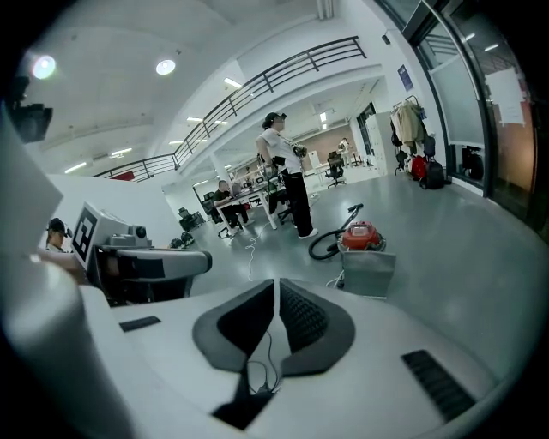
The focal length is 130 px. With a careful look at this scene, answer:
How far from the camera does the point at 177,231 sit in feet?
11.312

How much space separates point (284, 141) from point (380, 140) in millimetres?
3181

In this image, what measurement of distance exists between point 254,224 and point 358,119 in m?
7.779

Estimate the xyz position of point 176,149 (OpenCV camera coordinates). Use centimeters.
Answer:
(-450.0, -303.3, 466.3)

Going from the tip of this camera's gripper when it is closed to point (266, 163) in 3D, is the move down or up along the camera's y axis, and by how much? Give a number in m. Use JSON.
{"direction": "up", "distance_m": 0.654}

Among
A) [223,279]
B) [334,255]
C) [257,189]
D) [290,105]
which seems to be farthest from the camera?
[290,105]

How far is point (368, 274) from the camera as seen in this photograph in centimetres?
60.9

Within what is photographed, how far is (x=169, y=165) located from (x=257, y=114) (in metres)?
4.659

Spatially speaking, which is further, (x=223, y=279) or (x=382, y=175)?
(x=382, y=175)

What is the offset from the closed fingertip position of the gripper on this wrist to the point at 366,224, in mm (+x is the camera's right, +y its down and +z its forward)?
(593, -3, 630)

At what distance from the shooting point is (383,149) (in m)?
2.656

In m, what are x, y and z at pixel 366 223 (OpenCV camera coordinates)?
(0.644, 0.049, 0.810)

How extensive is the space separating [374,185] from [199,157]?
5.657 meters

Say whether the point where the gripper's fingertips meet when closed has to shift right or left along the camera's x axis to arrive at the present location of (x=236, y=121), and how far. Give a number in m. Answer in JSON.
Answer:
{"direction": "left", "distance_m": 1.118}

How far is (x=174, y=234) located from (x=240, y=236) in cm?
244.4

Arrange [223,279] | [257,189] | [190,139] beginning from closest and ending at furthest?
1. [223,279]
2. [257,189]
3. [190,139]

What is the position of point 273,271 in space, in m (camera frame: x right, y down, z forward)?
(-0.026, 0.606, 1.367)

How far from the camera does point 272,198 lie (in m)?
1.615

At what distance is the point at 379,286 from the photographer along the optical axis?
0.607 meters

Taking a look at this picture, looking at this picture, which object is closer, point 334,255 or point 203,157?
point 334,255

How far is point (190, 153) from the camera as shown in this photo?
4.597 m

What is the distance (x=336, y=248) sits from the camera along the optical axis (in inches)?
47.61

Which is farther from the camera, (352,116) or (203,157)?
(352,116)

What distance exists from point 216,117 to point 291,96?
264.3 cm

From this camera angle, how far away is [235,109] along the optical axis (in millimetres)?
3352

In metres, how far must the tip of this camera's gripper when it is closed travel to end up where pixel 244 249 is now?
2.080

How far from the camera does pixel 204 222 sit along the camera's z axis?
20.092 feet
